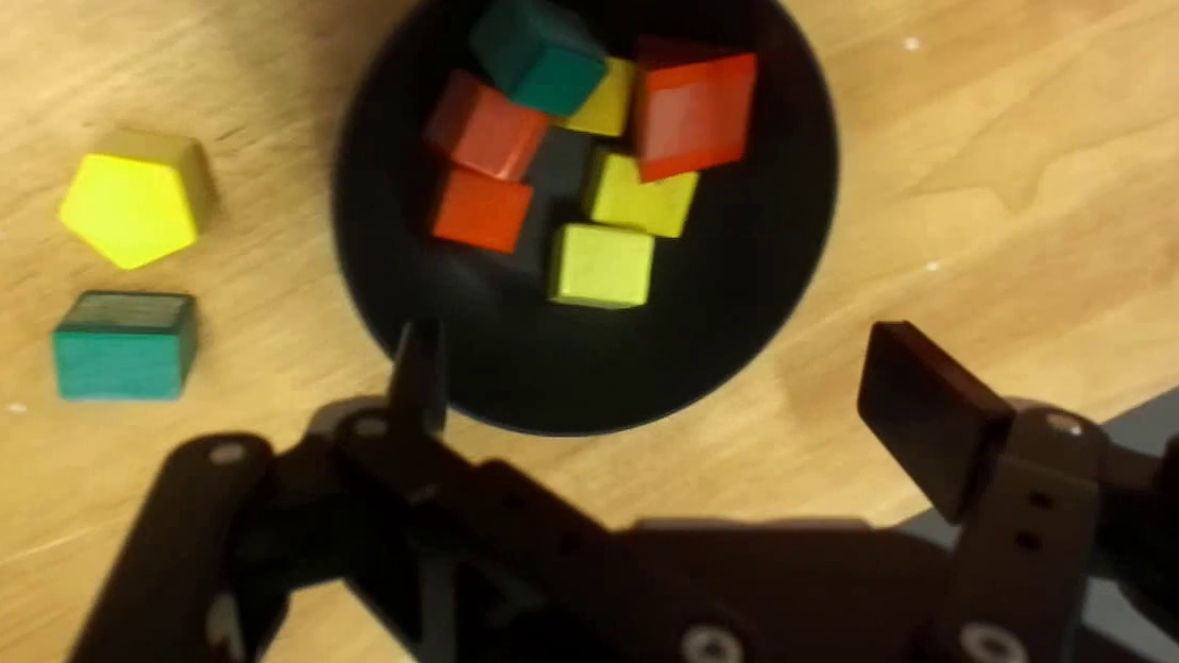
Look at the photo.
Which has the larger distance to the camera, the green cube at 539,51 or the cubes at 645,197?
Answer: the cubes
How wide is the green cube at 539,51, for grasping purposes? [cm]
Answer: around 4.4 cm
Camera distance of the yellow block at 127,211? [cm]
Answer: around 24.9 cm
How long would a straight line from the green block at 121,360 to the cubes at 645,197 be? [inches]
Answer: around 7.7 in
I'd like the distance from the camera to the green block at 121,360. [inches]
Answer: around 10.7 in
